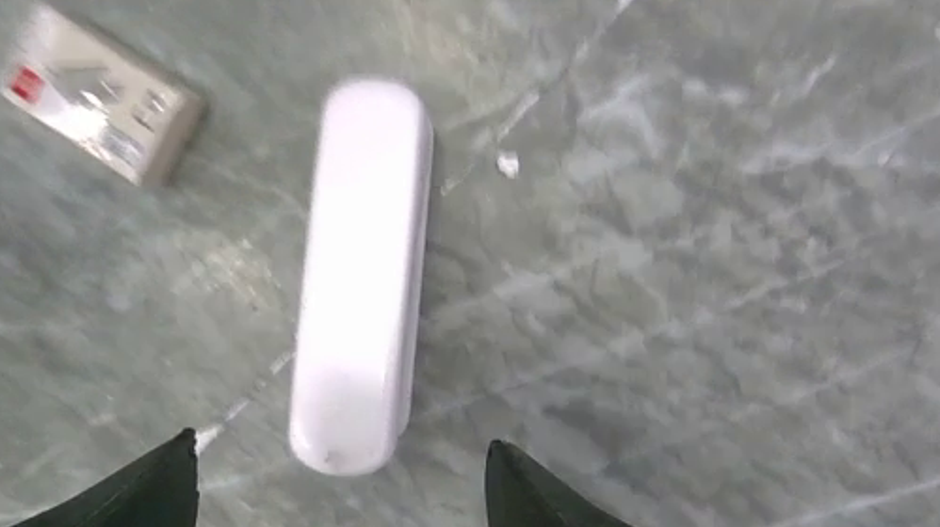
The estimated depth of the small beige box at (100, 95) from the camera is 22.2 centimeters.
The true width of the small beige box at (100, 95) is 3.1 centimeters.
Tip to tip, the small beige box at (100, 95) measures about 5.7 centimeters.
